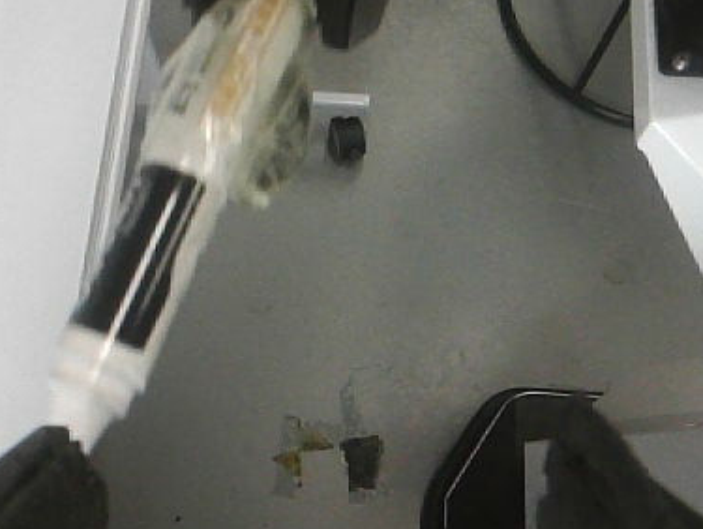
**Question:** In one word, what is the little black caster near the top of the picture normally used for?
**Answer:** Rolling

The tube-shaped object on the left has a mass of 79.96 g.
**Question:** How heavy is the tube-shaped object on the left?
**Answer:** It has a mass of 79.96 g.

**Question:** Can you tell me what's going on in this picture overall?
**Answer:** A white and black tube-shaped object, with crinkled clear plastic around its upper end, is seen close up on the left. Behind it is a worn grey floor with scraps of old tape and a small black wheel. White surfaces and black-edged equipment show around the sides.

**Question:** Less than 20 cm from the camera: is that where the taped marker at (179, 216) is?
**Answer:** Yes

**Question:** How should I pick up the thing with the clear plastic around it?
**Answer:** Gently, by its firm black section

